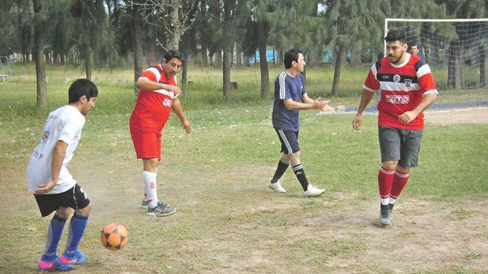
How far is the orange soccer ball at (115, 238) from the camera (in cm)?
578.9
